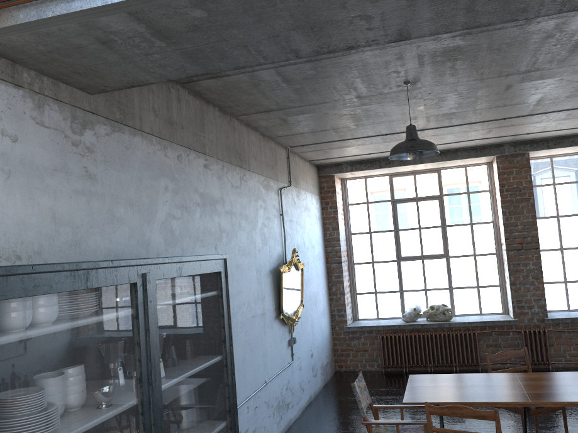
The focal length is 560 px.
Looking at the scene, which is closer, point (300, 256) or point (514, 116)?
point (514, 116)

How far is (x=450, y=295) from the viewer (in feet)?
35.2

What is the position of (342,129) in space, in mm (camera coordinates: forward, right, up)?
(7635, 733, 1191)

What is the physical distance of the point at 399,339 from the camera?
33.3 ft

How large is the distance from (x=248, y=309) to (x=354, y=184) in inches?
221

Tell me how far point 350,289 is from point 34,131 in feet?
28.2

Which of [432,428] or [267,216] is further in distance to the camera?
[267,216]

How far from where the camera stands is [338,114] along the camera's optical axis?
6.76 meters

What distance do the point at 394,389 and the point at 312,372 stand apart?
1336 mm

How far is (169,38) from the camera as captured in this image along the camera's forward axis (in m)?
2.90

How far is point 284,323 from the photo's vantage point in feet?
24.9

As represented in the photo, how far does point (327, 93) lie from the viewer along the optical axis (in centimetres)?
581

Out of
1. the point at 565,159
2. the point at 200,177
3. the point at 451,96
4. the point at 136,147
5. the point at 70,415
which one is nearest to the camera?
the point at 70,415

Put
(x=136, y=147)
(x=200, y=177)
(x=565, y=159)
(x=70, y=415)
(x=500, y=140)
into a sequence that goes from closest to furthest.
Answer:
(x=70, y=415) < (x=136, y=147) < (x=200, y=177) < (x=500, y=140) < (x=565, y=159)

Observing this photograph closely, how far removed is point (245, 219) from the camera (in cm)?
647

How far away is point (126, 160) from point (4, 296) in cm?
214

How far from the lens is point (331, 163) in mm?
10461

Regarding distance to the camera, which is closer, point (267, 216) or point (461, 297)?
point (267, 216)

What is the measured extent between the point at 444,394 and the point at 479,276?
19.8ft

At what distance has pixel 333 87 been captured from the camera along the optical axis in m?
5.62

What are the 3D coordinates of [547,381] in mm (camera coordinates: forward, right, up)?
(5196, 2393, -1531)

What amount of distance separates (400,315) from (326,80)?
6.76m

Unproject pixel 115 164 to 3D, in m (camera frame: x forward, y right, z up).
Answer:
(3.94, -1.23, 0.37)
